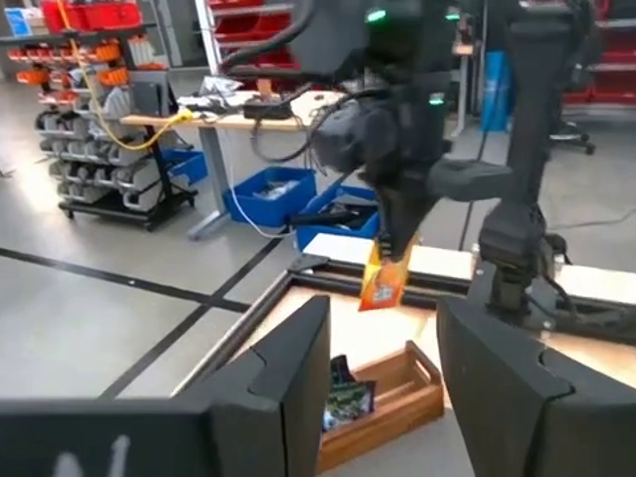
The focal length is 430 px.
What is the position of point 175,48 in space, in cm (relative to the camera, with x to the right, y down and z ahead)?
(-175.3, -235.7, 543.8)

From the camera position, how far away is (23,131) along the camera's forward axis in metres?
4.90

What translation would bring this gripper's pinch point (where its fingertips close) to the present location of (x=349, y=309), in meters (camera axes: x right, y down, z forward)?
(0.034, 0.095, 0.587)

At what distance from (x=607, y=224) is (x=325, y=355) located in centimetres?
290.0

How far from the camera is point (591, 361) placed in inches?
21.11

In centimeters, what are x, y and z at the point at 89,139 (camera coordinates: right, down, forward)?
(-146.7, -63.6, 286.0)

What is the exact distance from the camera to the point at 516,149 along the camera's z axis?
515mm

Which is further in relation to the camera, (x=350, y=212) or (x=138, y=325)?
(x=350, y=212)

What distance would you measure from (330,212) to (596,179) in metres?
2.03

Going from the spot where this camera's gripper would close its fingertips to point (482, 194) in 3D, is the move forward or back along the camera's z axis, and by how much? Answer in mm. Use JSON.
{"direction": "forward", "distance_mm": 178}

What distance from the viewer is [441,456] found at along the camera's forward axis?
0.45 m

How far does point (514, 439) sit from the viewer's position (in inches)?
2.60

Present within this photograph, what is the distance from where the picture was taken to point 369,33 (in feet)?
0.83

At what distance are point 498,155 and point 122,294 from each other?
9.901 feet

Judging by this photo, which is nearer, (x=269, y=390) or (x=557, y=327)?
(x=269, y=390)

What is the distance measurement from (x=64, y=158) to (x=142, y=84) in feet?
3.17

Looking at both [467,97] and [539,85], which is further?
[467,97]

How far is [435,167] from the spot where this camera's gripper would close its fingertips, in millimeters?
210

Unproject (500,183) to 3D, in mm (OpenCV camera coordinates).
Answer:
(127, -38, 289)

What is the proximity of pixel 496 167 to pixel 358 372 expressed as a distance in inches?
12.59

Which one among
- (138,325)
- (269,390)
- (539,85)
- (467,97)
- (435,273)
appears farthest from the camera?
(467,97)

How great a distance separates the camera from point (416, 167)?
329 mm

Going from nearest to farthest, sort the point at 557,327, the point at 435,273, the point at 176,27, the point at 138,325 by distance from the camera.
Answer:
1. the point at 557,327
2. the point at 435,273
3. the point at 138,325
4. the point at 176,27

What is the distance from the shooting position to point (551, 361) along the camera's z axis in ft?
0.22

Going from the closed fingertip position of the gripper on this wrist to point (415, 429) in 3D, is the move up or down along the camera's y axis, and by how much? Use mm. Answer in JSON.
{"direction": "down", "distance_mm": 201}

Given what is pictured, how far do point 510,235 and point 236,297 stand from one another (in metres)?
1.85

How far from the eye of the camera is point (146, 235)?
118.15 inches
